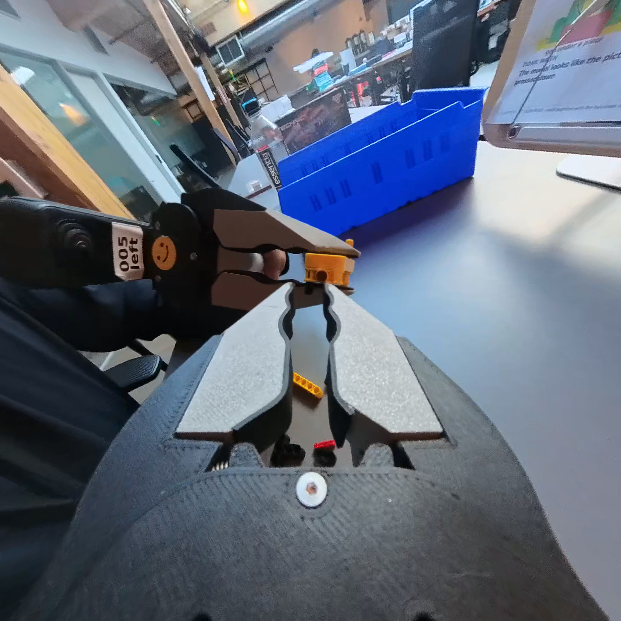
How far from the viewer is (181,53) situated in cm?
374.1

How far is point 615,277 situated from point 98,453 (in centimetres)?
50.3

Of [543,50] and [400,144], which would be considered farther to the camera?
[400,144]

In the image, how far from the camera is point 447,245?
0.294m

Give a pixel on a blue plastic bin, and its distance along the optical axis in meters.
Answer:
(379, 168), 0.352 meters

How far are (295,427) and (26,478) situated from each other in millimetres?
250

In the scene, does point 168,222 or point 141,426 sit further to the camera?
point 168,222

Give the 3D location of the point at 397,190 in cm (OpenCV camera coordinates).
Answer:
(12.7, -17.4, 37.8)

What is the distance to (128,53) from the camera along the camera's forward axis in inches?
181.01

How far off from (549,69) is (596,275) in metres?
0.196

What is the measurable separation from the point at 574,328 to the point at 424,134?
0.283 m

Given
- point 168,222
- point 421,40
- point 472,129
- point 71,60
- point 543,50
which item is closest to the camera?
point 168,222

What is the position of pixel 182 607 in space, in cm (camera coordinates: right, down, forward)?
(-1.8, 4.2, 3.7)

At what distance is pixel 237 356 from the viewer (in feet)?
0.282

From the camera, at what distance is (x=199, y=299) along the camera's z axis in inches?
7.68

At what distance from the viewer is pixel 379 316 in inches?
10.19

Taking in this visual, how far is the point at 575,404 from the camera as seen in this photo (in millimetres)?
149

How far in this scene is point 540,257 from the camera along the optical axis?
232 millimetres
